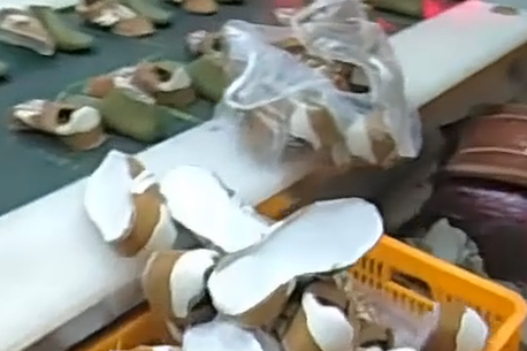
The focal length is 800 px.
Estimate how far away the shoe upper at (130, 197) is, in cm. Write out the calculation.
Opposite edges: (110, 151), (149, 253)
Actual size ≈ 14.9 cm
Apparent size = √((149 - 110)² + (253 - 151)²) = 109 px
Depth = focal length · actual size / apparent size = 800 · 14.9 / 109 = 109.4 cm
